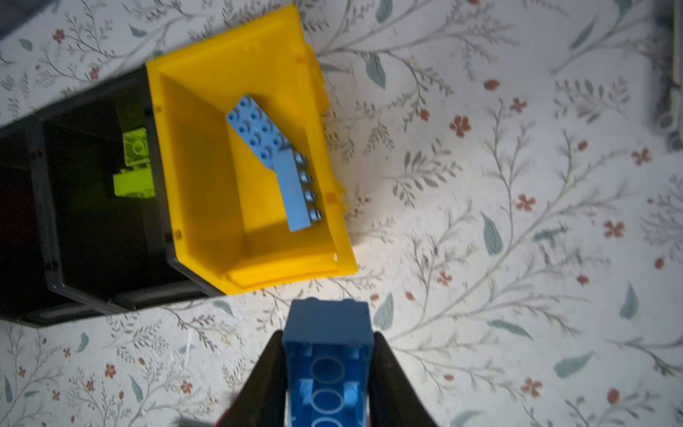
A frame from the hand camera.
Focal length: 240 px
Need to know if pixel [451, 215] is further from the camera than pixel [187, 332]. (Y/N)
Answer: N
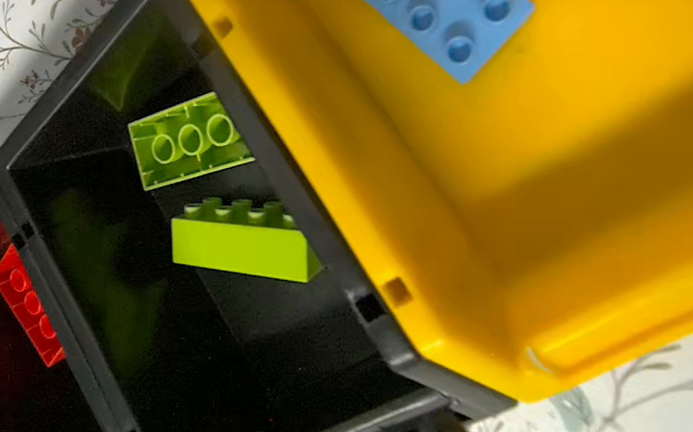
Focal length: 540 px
Need to know if pixel [2, 183] is further from the camera than pixel [353, 178]. (Y/N)
Answer: Y
